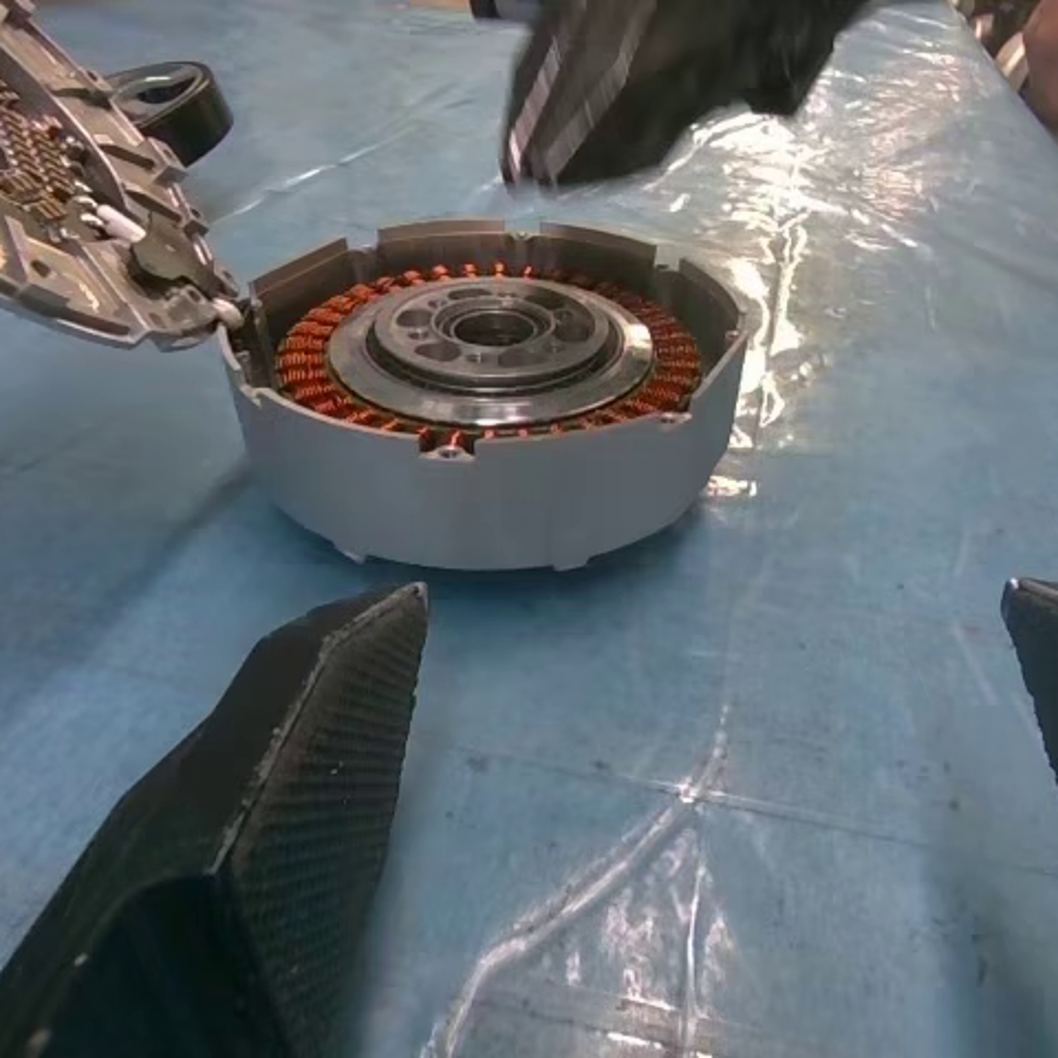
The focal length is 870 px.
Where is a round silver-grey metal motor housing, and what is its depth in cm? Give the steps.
Pixel: (545, 497)
Edges: (230, 380), (731, 410)
Size in pixels = sqrt((731 - 230)**2 + (410 - 380)**2) = 502 px
Actual size ~ 7.9 cm
Depth = focal length * actual size / size in pixels = 870 * 7.9 / 502 = 13.7 cm
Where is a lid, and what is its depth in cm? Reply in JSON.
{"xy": [56, 210], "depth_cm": 12.2}
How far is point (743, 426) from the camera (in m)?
0.189
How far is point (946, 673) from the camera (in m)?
0.137
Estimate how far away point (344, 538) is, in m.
0.132
